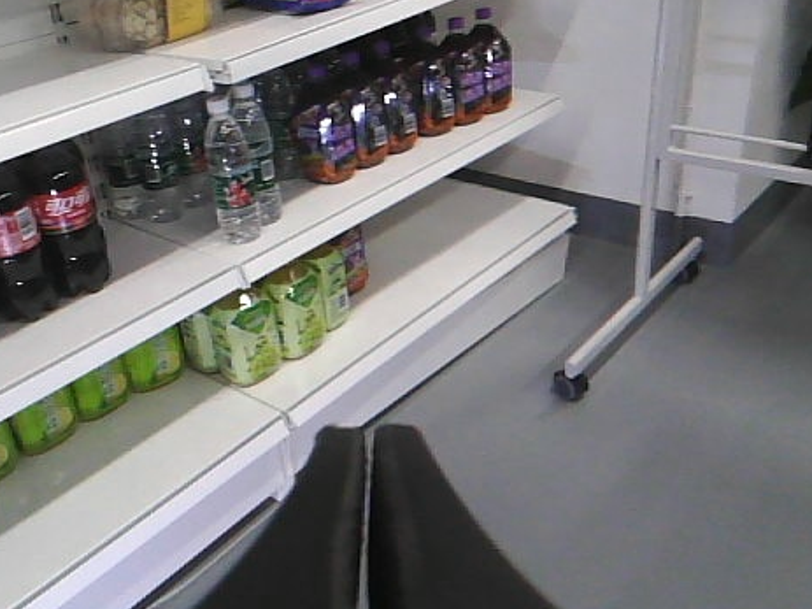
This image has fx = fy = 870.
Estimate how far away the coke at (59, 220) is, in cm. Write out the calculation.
True span: about 7.4 cm
Edges: (39, 226), (95, 212)
Apparent span = sqrt((95 - 39)^2 + (226 - 212)^2) = 58 px
Depth = focal length * true span / apparent span = 870 * 7.4 / 58 = 111.0 cm
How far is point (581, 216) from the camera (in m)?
2.146
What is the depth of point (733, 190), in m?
1.885
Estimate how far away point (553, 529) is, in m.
1.321
